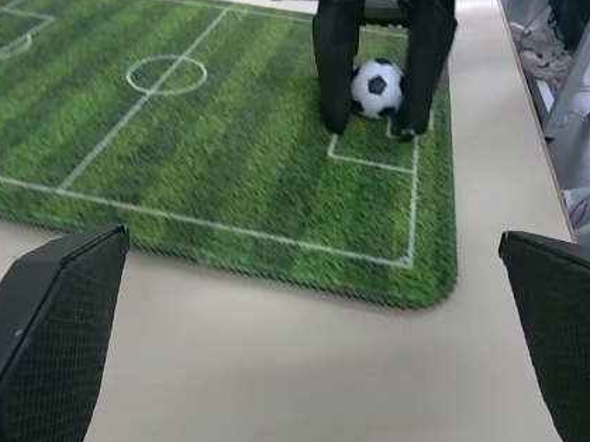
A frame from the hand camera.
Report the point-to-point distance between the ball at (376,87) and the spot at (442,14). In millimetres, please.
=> 36
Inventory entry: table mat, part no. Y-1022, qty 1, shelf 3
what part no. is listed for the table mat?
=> Y-1022
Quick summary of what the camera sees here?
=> A small soccer ball sits between two black gripper-like fingers over a green soccer-field mat on a pale tabletop, with black jaws at the left and right edges.
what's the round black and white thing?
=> A small soccer ball
